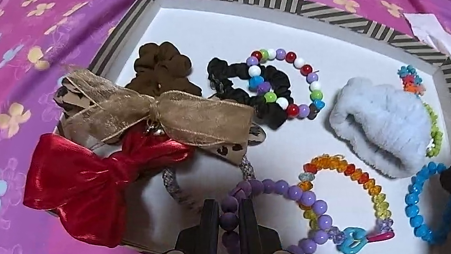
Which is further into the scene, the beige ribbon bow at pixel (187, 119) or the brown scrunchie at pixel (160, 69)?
brown scrunchie
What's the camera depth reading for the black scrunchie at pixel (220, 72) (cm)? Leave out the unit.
18.2
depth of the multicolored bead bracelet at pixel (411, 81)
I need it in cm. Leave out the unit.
20.6
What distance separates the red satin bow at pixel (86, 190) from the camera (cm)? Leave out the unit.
12.1
